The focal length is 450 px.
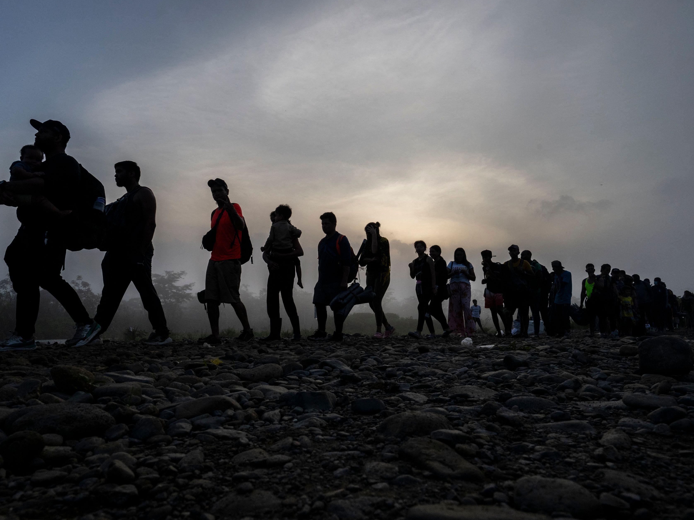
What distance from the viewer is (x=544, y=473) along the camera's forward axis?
1.99m

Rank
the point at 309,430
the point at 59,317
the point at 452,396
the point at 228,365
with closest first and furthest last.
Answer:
the point at 309,430
the point at 452,396
the point at 228,365
the point at 59,317

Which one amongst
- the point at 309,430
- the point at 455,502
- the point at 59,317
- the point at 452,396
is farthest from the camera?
the point at 59,317

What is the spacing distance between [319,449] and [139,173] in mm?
5354

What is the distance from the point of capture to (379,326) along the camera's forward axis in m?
8.85

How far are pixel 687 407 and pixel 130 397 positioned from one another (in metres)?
3.61

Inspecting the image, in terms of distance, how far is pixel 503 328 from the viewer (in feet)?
40.1

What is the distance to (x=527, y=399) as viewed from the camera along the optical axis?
3.08 meters

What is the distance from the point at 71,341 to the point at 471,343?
6129 millimetres

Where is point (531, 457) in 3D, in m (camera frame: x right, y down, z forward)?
(0.88, 0.94, 2.16)

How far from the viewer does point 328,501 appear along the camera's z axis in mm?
1728

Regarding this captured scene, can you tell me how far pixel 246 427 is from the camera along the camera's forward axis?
2580 millimetres

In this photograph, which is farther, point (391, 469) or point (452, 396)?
point (452, 396)

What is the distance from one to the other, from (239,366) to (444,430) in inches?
105

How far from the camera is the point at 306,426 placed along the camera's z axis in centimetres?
259

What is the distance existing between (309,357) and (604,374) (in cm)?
282

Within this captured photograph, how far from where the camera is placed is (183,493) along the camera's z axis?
5.85ft

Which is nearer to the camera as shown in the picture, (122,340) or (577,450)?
(577,450)

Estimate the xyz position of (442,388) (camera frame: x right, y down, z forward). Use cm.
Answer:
(77, 103, 363)

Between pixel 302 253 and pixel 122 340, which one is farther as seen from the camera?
pixel 122 340

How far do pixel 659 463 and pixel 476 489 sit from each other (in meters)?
0.94

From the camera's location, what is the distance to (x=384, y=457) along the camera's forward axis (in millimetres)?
2134

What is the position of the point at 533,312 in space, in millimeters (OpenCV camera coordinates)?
(4388, 1252, 10679)
